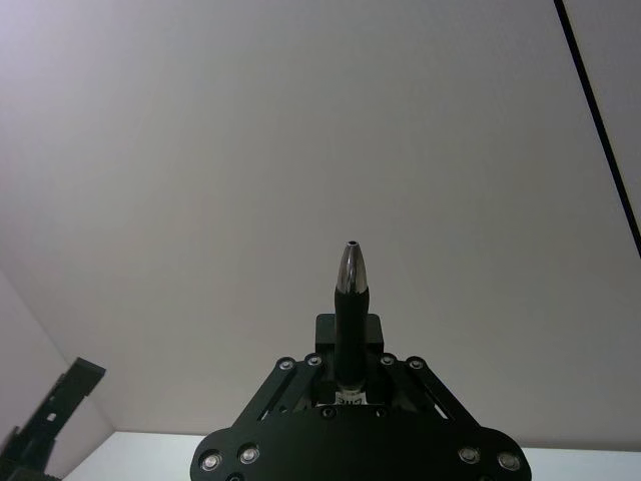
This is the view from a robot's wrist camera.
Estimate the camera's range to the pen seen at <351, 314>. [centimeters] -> 13.9 centimeters or so.
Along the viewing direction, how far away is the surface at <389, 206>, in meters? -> 0.346 meters, roughly.
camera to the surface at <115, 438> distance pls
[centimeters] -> Somewhere near 82.2 centimeters.
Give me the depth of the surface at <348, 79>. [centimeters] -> It's 31.4 centimeters away.
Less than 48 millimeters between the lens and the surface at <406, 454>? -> No
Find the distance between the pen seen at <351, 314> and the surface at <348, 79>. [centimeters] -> ~23.4 centimeters
